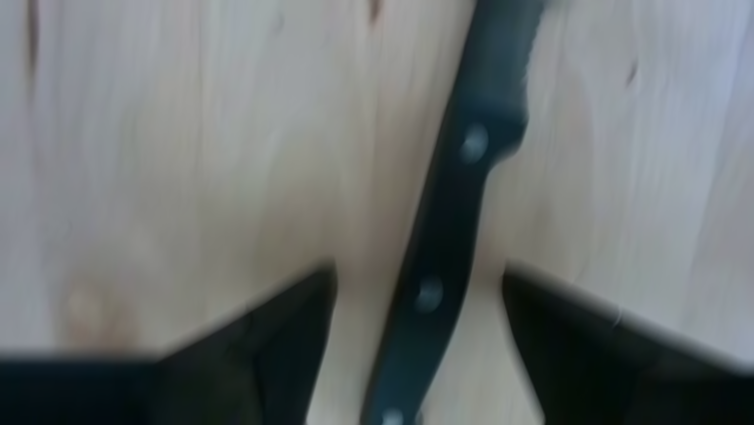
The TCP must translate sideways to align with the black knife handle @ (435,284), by 0.4cm to the right.
